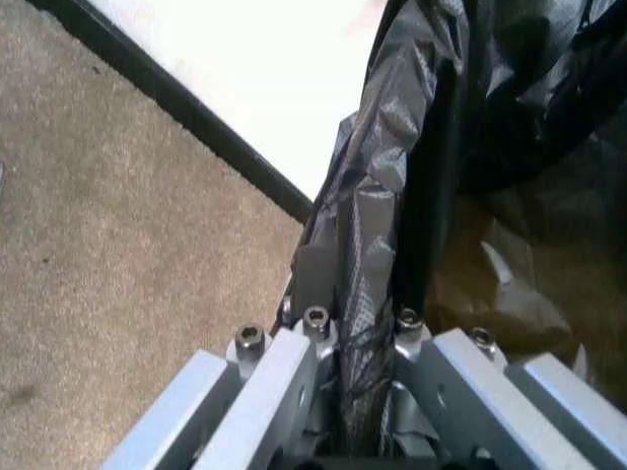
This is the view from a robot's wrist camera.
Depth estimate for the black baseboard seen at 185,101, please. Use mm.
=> around 467 mm
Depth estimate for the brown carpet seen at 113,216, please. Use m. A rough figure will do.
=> around 0.40 m
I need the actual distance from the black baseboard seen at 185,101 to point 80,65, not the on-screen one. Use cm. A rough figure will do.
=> around 12 cm
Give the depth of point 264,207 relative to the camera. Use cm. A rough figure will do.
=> around 58 cm
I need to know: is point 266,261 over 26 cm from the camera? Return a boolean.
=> true
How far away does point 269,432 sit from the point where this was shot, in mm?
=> around 64 mm
